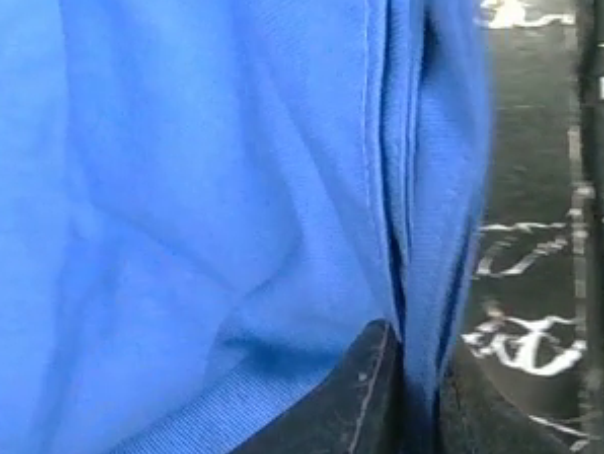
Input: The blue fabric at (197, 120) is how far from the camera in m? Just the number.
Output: 0.266
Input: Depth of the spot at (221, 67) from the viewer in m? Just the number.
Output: 0.256
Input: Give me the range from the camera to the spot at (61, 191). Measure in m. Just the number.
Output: 0.301
